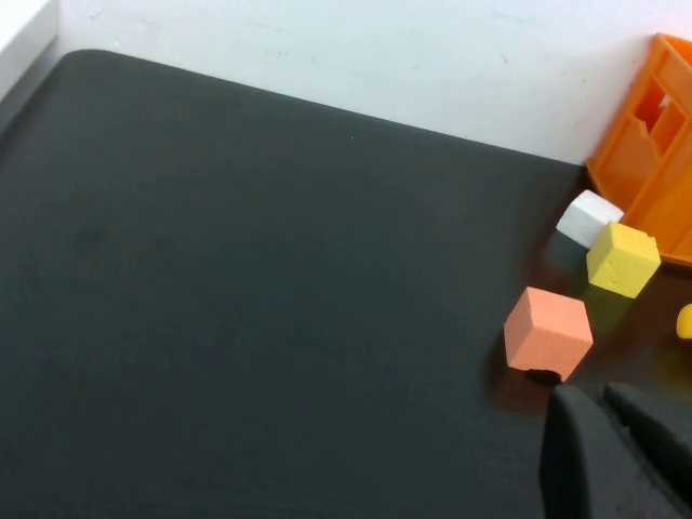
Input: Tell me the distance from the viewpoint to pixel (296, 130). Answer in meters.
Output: 0.543 m
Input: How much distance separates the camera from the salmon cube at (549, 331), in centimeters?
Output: 37.5 cm
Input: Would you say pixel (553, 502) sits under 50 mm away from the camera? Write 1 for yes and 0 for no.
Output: 0
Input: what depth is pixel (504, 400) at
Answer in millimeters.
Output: 374 mm
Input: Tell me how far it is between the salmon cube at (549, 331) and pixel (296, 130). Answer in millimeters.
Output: 275 mm
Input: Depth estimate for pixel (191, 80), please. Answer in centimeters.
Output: 55.9 cm
